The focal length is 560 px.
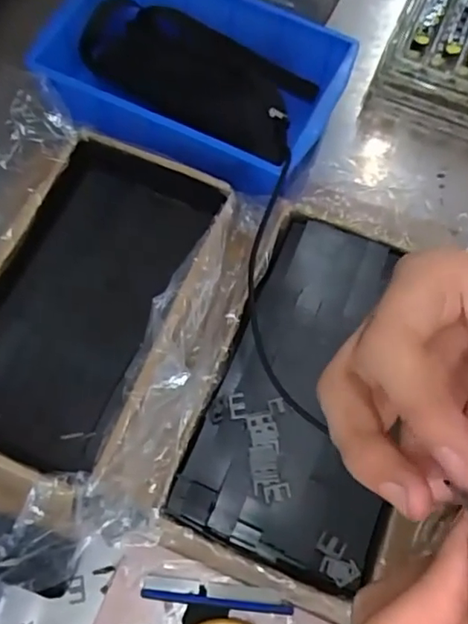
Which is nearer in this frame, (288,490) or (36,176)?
(288,490)

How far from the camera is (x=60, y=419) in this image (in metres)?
0.598

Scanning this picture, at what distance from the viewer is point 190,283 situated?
0.589 m

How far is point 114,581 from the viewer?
53.6 cm

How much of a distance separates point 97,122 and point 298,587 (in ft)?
1.856

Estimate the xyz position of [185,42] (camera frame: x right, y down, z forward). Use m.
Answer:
(-0.066, -0.367, 0.761)

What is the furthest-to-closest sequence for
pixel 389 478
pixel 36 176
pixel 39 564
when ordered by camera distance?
pixel 36 176, pixel 39 564, pixel 389 478

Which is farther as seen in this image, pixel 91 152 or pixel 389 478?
pixel 91 152

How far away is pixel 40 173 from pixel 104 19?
9.89 inches

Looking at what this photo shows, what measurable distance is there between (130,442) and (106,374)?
12.0 cm

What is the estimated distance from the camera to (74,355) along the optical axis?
2.080 ft

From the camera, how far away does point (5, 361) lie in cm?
62.8

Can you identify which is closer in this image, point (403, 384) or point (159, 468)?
point (403, 384)

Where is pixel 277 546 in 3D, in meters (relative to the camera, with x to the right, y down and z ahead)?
(0.039, 0.215, 0.512)

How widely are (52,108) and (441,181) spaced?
0.497 meters

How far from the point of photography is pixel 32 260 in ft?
2.142

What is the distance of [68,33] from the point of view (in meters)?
0.785

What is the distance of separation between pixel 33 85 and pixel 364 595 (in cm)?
65.4

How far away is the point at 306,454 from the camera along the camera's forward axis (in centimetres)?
54.5

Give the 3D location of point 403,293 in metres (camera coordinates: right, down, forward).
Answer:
(0.060, -0.007, 0.198)

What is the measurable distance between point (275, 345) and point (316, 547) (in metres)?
0.199

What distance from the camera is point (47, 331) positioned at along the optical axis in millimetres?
640

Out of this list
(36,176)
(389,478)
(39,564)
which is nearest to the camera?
(389,478)
